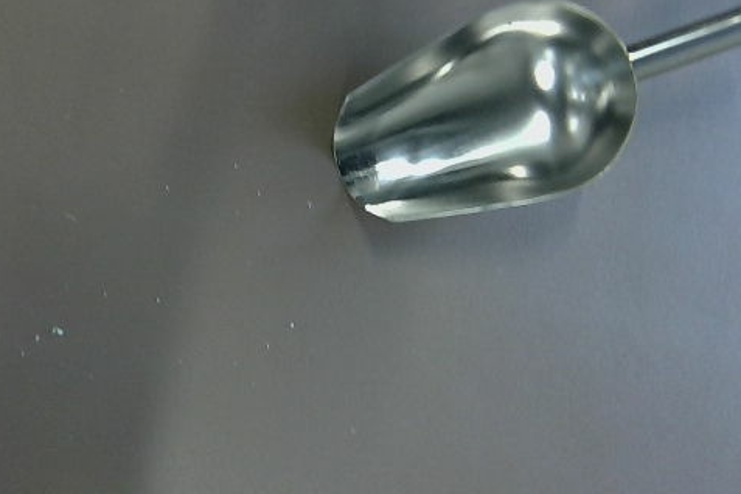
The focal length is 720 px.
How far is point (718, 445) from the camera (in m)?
0.38
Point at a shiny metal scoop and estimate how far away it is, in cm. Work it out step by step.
Pixel: (514, 109)
Edge pixels: (524, 2), (596, 175)
Span in pixels = √((596 - 524)² + (175 - 2)²) = 187 px
Real span ≈ 9.3 cm
Depth = focal length × real span / span in pixels = 720 × 9.3 / 187 = 35.8 cm
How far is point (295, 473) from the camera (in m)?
0.36
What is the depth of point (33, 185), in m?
0.37
